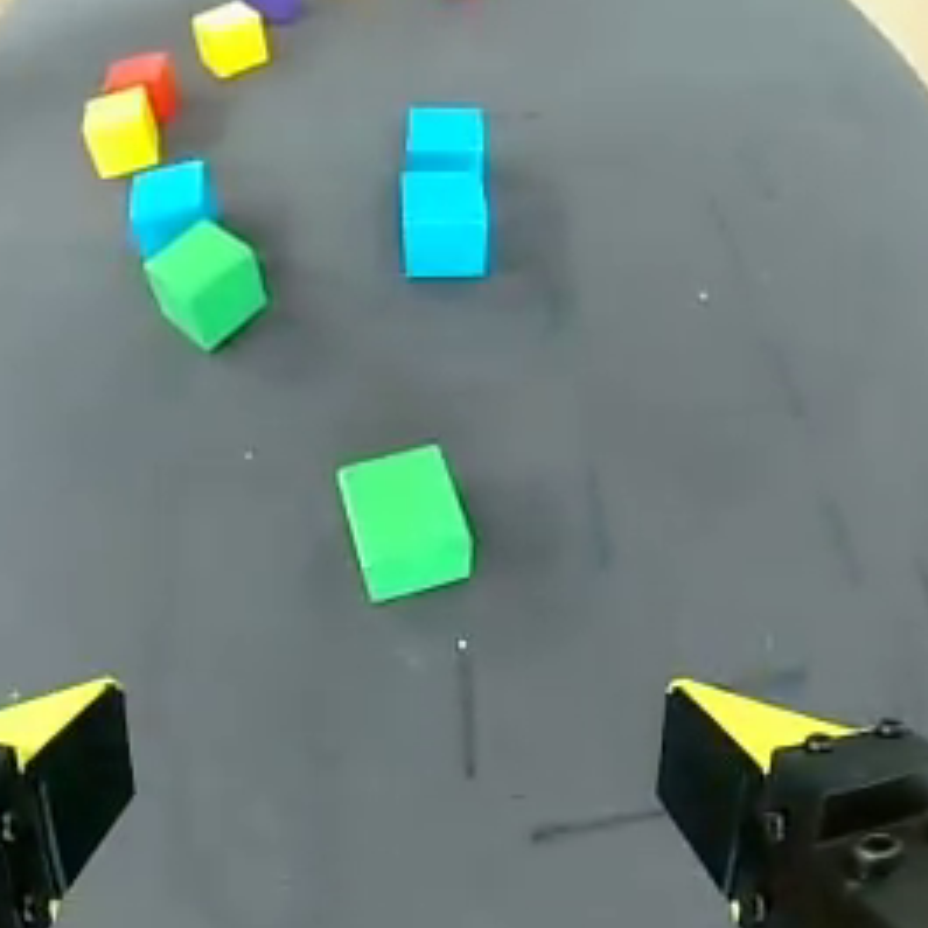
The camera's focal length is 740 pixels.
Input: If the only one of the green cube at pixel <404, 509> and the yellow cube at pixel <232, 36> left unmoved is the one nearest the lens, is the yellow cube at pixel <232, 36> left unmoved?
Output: no
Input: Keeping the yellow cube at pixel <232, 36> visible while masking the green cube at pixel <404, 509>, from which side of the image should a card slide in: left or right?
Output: right
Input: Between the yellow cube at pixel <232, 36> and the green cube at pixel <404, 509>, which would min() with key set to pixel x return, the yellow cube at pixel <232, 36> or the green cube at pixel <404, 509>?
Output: the yellow cube
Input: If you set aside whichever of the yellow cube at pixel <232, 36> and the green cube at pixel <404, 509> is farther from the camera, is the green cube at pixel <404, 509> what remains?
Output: yes
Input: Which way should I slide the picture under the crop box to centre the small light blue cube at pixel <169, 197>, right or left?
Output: right
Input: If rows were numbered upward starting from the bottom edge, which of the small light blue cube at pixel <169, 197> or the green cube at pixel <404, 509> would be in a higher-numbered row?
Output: the small light blue cube
